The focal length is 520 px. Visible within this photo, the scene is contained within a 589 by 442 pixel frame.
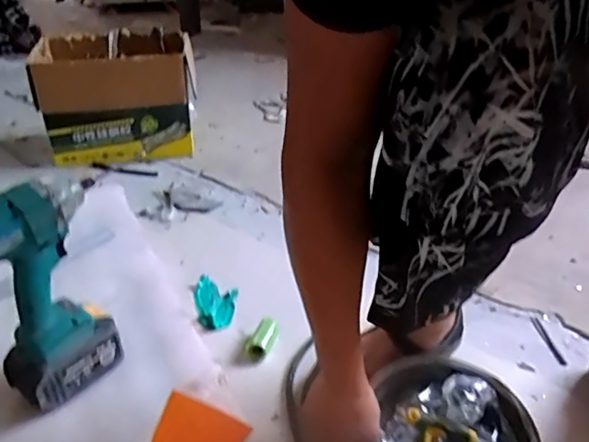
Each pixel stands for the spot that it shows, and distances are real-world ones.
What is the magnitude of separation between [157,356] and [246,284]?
28.8 centimetres

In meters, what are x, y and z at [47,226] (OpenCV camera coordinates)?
(-0.260, 0.006, 0.546)

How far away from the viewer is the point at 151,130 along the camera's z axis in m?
1.214

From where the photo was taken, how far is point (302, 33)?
13.07 inches

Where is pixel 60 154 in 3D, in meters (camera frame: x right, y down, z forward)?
(-0.545, -0.155, 1.208)

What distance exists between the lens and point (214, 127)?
4.675 ft

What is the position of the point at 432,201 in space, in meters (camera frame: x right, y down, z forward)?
(0.087, -0.012, 0.326)

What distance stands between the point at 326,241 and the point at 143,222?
2.183 feet

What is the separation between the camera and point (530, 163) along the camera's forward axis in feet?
1.003

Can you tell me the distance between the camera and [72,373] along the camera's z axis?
2.038ft

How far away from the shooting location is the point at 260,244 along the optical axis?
97.3cm

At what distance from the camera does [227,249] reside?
95.7 cm

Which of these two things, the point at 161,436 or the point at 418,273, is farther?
the point at 161,436

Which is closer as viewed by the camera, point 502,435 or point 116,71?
point 502,435

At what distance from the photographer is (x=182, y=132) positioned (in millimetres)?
1229

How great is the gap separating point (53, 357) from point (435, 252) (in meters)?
0.462

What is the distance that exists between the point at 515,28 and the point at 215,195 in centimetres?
87.3

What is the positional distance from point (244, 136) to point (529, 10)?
114.5 centimetres

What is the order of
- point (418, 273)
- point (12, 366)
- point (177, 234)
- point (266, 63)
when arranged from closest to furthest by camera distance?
point (418, 273)
point (12, 366)
point (177, 234)
point (266, 63)

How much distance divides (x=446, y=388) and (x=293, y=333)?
40.2cm

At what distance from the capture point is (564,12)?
28.0 centimetres

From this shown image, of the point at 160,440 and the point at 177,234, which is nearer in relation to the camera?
the point at 160,440

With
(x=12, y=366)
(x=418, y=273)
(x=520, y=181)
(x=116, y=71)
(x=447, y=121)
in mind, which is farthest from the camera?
(x=116, y=71)
